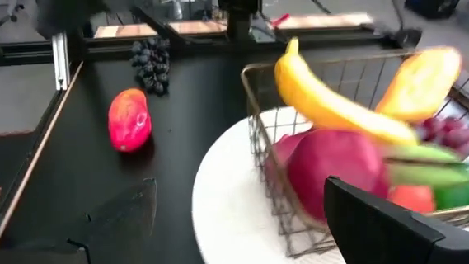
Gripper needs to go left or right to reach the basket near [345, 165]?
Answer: right
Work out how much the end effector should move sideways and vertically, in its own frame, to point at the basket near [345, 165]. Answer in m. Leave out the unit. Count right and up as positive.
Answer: (0.078, -0.022)
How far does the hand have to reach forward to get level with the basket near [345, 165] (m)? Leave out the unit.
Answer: 0.076
